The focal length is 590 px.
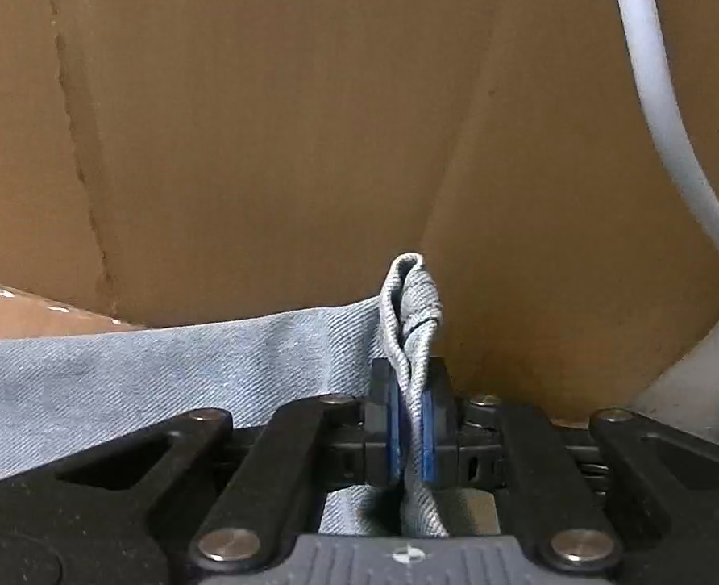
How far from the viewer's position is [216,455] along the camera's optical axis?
88 millimetres

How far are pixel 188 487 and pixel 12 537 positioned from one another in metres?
0.027

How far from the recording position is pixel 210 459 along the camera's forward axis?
86mm

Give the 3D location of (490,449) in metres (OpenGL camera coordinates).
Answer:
(0.022, -0.027, -0.098)

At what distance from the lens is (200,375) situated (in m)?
0.168

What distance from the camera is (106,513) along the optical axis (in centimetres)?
6.5

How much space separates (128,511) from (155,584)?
1.4cm

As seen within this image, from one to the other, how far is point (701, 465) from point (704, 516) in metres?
0.020

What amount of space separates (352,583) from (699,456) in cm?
5.5

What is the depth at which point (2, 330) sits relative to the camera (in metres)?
0.208

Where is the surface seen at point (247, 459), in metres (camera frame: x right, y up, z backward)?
(-0.016, -0.024, -0.082)

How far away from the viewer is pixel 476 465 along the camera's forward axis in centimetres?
10.0

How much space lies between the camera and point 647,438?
84 mm

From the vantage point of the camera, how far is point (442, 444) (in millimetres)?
100

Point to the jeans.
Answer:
(414, 319)
